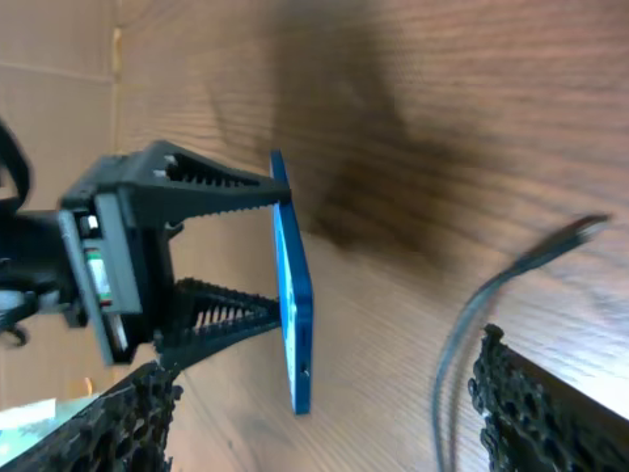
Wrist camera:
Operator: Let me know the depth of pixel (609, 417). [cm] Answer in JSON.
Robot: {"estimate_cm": 6.5}
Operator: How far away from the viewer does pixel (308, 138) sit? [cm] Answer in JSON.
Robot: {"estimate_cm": 31.0}
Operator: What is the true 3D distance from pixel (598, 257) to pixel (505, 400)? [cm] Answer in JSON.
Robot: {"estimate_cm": 11.5}
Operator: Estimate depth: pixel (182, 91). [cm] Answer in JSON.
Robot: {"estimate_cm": 49.1}
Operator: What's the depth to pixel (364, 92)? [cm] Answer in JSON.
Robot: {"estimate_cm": 26.4}
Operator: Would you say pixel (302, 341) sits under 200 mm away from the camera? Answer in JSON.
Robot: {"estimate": true}
